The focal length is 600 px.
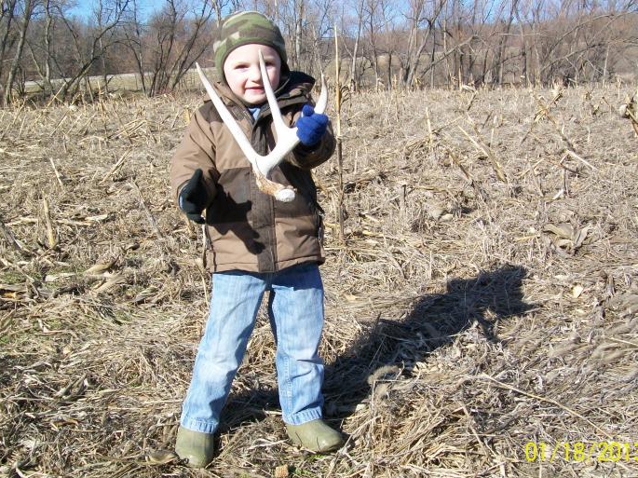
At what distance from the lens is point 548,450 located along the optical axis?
2.13 m

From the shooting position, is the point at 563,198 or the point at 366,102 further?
the point at 366,102

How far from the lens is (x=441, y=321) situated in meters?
3.14

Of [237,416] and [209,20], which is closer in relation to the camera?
[237,416]

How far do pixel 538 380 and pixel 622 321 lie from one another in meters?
0.73

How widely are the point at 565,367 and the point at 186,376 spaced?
5.45ft

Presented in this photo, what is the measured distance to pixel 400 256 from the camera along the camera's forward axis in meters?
3.91

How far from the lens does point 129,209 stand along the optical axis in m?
4.80

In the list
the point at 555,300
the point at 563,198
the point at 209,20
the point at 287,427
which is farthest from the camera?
the point at 209,20

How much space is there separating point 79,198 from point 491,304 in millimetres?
3473

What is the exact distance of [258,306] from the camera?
2.13 meters

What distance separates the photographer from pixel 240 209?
202 centimetres

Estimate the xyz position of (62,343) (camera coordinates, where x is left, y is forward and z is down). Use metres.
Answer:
(1.30, 3.05, 0.53)

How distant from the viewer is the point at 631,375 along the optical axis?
2500 millimetres

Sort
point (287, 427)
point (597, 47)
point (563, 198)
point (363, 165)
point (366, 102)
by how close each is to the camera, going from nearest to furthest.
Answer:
point (287, 427)
point (563, 198)
point (363, 165)
point (366, 102)
point (597, 47)

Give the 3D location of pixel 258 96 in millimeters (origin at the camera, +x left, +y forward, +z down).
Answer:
(203, 2008, -477)

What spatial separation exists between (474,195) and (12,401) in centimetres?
355

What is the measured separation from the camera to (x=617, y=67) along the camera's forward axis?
2949 centimetres

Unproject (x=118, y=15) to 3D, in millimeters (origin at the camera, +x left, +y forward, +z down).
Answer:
(10039, 29964, -11205)

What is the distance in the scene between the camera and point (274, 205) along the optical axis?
6.63ft

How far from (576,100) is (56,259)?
27.8 ft

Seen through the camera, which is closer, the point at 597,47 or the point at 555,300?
the point at 555,300

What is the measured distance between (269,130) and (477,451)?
1.34m
